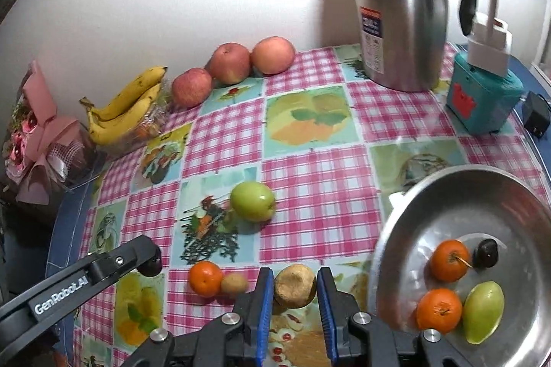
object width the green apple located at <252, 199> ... 46 millimeters
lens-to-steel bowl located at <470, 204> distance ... 184 millimeters
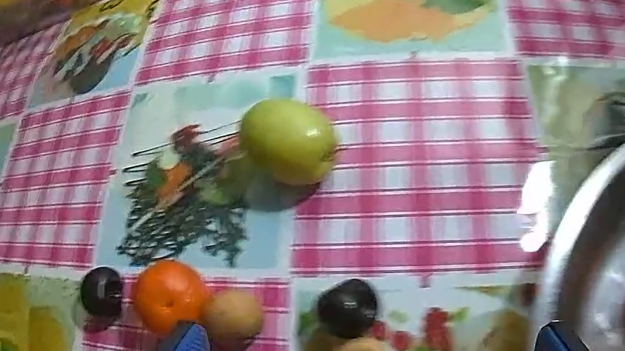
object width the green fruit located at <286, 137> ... 47 millimeters
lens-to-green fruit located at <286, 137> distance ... 181 millimeters
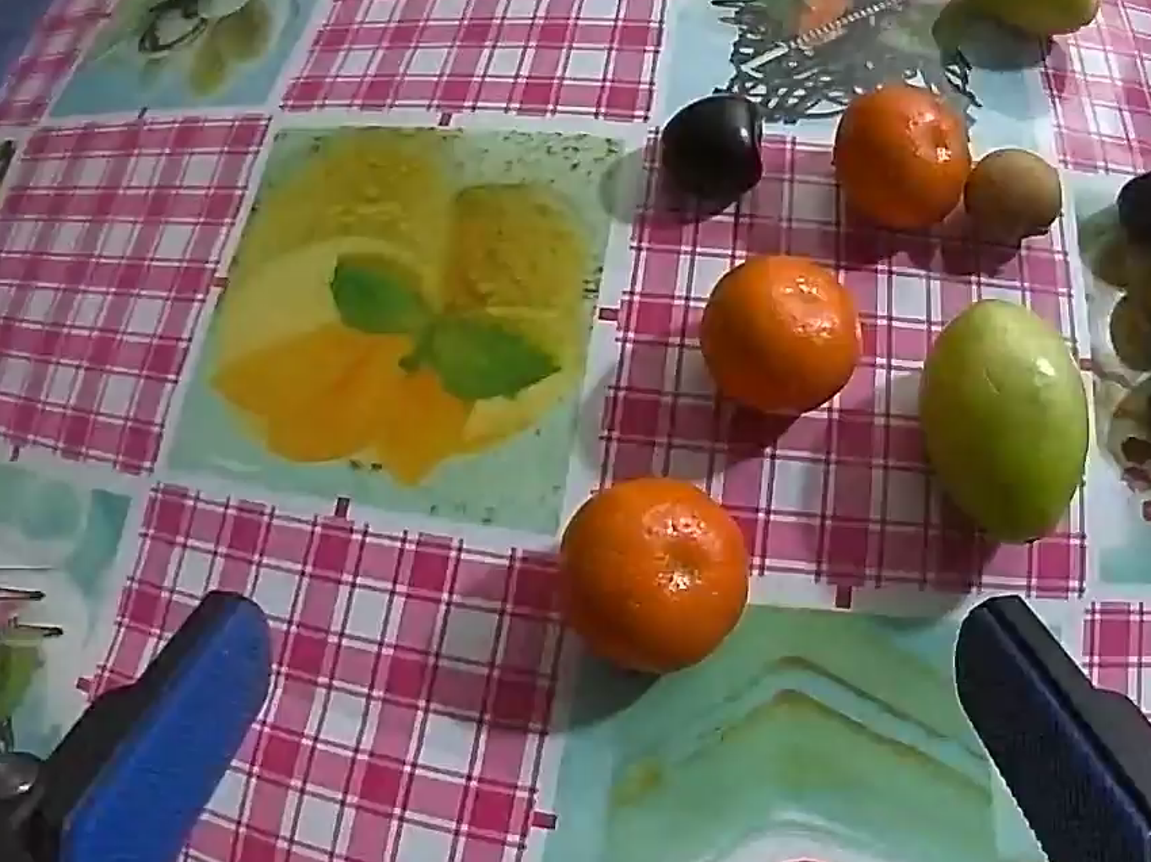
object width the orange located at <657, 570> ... 36 millimeters
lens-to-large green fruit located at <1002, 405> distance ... 155 millimeters
